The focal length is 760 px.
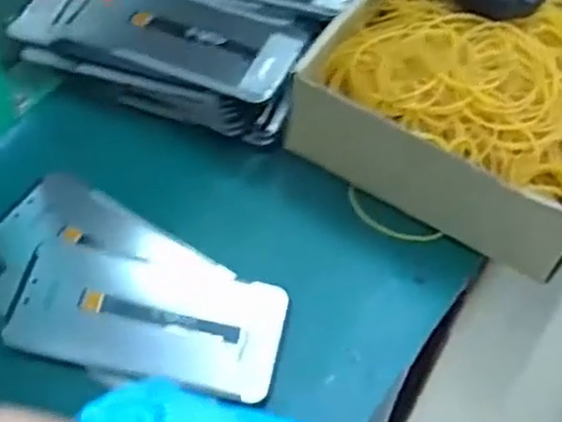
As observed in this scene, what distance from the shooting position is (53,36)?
1.706 feet

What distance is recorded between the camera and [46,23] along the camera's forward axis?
0.527m

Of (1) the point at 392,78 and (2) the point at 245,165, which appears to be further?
(2) the point at 245,165

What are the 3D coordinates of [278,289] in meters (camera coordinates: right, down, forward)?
(-0.002, 0.047, 0.450)

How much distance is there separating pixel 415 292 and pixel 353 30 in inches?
6.76

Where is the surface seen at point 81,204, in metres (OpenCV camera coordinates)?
(-0.130, -0.004, 0.483)

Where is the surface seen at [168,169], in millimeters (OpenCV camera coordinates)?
(-78, -29, 520)

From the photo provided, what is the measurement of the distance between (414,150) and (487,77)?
2.62 inches

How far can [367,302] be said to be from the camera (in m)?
0.459

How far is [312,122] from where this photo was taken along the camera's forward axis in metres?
0.489

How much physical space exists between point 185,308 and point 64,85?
0.659 ft

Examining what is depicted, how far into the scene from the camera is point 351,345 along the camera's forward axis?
1.456ft

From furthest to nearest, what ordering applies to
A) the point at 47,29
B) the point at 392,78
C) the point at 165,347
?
the point at 47,29 → the point at 392,78 → the point at 165,347

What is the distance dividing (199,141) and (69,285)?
0.147 metres

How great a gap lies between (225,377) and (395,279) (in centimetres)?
12.4

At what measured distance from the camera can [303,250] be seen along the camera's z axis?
0.478 meters

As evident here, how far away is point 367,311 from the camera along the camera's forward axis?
17.94 inches

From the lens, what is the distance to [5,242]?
0.463 metres

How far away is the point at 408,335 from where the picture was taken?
1.471 feet

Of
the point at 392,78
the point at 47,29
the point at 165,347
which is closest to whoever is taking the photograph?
the point at 165,347

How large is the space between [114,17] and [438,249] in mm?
270

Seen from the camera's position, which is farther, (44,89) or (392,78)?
(44,89)
